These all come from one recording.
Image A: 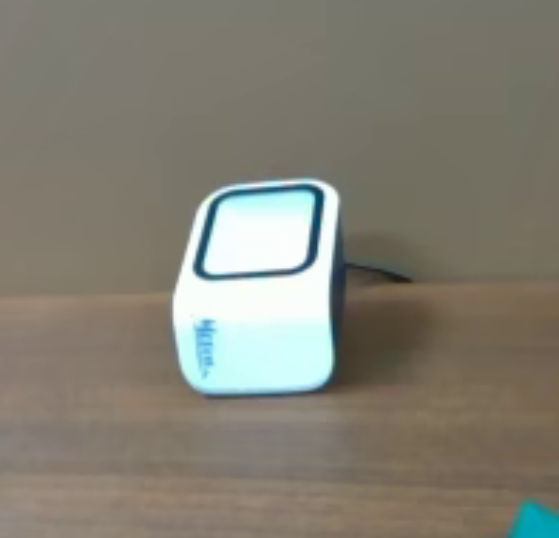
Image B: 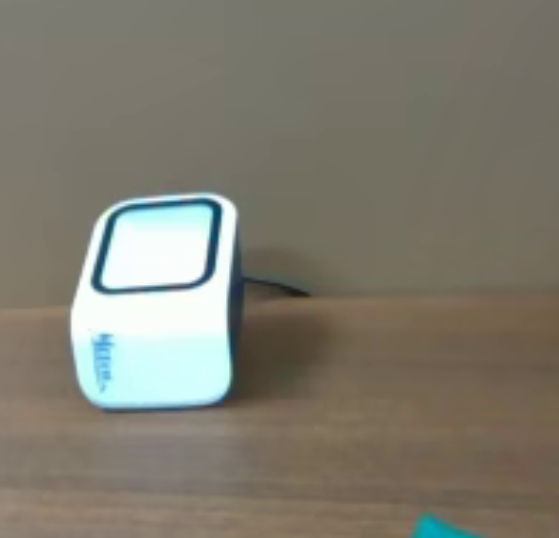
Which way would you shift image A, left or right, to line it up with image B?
left
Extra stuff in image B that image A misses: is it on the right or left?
right
